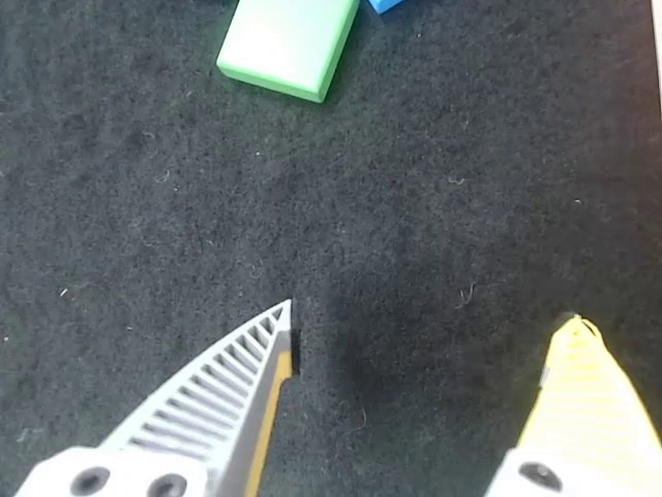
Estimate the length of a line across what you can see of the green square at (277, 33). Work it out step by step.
Real size ≈ 3.6 cm
Opposite edges: (232, 20), (342, 53)
Size in pixels = sqrt((342 - 232)^2 + (53 - 20)^2) = 115 px
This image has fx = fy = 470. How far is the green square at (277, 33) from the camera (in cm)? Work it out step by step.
Depth = focal length * real size / size in pixels = 470 * 3.6 / 115 = 14.7 cm
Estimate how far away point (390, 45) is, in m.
0.145
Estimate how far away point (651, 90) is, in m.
0.129
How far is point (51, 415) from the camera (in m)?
0.152
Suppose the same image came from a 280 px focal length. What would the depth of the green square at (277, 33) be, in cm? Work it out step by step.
Depth = focal length * real size / size in pixels = 280 * 3.6 / 115 = 8.8 cm
